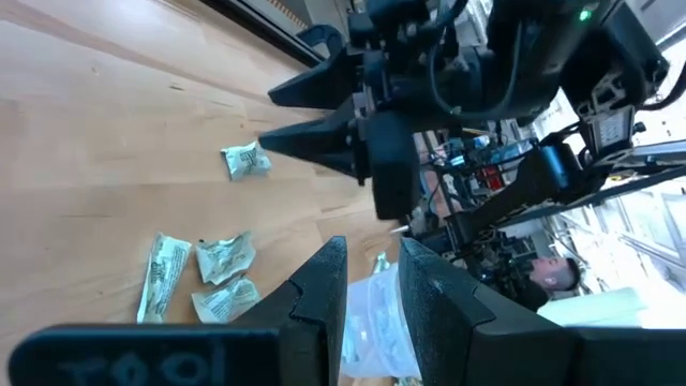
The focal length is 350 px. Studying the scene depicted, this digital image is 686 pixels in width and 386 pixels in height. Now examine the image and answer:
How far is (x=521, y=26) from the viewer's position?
0.632ft

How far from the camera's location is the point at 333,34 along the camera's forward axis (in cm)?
62.4

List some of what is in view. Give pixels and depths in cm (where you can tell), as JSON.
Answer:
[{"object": "person", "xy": [541, 280]}, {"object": "wooden table", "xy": [97, 139], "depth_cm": 19.5}]

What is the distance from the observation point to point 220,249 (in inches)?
9.70

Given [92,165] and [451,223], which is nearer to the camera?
[92,165]

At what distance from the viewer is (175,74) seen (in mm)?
269

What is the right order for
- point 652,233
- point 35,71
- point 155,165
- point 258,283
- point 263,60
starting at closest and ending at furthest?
point 35,71 → point 155,165 → point 258,283 → point 263,60 → point 652,233

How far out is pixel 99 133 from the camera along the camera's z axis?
7.76 inches

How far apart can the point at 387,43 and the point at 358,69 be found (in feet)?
0.219

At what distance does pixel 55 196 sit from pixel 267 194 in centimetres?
17.7

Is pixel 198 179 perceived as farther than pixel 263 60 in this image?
No

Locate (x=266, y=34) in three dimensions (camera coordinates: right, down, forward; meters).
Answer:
(-0.102, -0.209, 0.446)

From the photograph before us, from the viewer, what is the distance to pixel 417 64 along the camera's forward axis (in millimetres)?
216

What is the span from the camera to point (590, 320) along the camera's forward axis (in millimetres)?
3267

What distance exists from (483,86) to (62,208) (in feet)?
0.832

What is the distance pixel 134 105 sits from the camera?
22.5cm

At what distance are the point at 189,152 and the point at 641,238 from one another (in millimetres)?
4886

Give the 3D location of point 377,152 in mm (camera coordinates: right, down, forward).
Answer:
(18, -24, 188)
